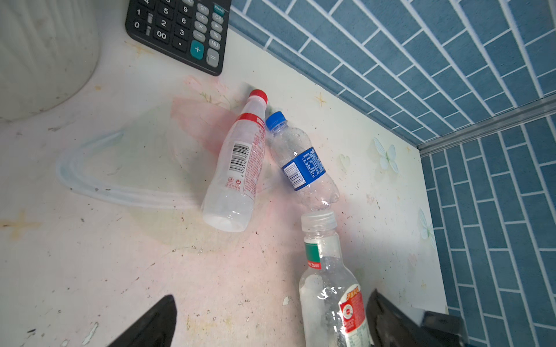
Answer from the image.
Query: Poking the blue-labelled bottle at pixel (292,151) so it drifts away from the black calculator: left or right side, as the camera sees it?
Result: left
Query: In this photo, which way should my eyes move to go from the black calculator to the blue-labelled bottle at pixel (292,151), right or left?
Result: right
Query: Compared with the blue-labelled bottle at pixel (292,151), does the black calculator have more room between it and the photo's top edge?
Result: no
